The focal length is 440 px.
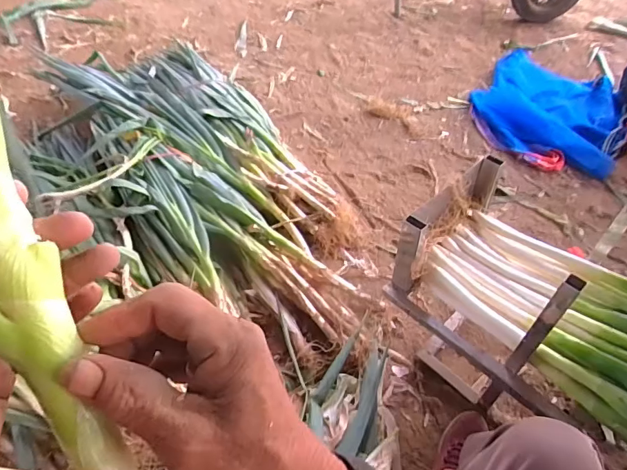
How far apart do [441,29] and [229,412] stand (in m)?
1.932

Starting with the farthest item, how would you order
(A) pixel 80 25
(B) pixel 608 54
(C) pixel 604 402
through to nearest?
(A) pixel 80 25, (B) pixel 608 54, (C) pixel 604 402

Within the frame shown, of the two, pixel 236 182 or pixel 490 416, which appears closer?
pixel 490 416

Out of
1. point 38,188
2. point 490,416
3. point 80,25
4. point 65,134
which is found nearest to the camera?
point 490,416

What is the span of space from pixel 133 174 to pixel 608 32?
1796mm

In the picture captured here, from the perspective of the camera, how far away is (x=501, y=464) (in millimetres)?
426

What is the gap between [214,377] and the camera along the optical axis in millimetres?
196

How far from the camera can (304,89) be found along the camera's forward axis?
1528 millimetres

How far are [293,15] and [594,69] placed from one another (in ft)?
3.959

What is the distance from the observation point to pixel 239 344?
20.1 centimetres

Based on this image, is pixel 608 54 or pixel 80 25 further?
pixel 80 25

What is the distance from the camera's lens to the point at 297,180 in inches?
43.86

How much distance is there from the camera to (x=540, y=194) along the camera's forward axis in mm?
1142

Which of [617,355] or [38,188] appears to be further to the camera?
[38,188]

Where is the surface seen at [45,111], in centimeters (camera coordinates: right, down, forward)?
(-80.5, -37.4, 140.0)

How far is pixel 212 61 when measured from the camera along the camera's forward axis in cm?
166.8

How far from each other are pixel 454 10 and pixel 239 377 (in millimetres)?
2124

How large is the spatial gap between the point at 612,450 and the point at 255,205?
86.8cm

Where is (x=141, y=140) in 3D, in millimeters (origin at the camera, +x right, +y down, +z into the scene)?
(-396, -220, 1056)

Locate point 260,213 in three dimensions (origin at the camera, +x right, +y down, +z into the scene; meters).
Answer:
(-0.125, -0.050, 1.066)

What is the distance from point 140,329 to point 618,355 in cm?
66.6

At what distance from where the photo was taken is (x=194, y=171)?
104.3 cm

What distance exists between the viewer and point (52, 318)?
195mm
